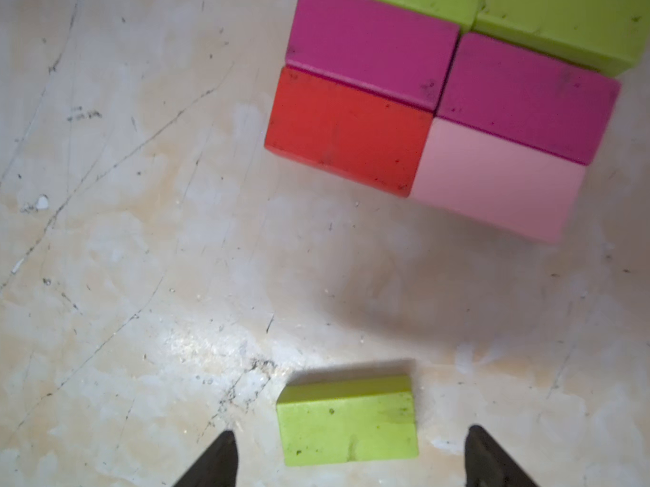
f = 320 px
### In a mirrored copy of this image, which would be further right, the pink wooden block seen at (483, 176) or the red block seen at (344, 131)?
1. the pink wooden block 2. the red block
2

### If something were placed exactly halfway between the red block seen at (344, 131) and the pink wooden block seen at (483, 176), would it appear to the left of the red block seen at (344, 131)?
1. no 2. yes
1

